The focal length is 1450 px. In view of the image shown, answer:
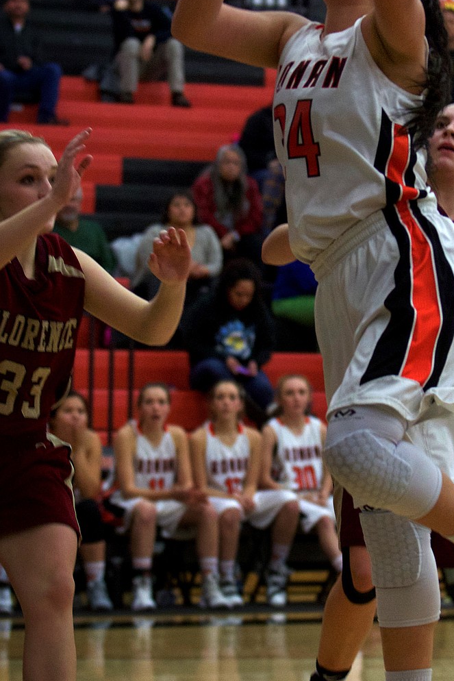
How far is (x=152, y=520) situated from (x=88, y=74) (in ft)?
19.4

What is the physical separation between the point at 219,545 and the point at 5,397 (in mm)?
5392

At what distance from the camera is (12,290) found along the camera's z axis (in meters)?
3.25

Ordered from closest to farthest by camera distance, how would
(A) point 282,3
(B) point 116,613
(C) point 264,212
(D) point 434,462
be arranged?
1. (D) point 434,462
2. (B) point 116,613
3. (C) point 264,212
4. (A) point 282,3

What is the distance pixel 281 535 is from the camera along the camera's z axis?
851 cm

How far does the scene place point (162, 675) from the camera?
221 inches

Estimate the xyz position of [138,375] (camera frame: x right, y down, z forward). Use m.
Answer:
(-0.60, 0.24, 9.97)

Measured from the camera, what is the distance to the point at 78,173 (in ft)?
9.95

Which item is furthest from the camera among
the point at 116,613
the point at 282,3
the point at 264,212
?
the point at 282,3

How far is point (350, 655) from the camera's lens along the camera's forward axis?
3723mm

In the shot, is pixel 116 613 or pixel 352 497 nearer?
pixel 352 497

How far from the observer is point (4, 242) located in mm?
2999

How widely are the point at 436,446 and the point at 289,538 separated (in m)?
5.58

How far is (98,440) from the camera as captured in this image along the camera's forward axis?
28.0 feet

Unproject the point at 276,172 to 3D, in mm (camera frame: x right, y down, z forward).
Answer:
(373, -1270, 10965)

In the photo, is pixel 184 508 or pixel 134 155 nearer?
pixel 184 508

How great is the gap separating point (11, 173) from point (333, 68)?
2.64 ft

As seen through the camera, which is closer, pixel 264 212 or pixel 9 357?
pixel 9 357

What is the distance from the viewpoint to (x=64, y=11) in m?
13.6

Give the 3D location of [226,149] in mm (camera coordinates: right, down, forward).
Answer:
(-6, -1392, 10553)

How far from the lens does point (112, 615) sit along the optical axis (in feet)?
26.3

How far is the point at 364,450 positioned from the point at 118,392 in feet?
23.3

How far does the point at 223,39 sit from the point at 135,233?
8095 millimetres
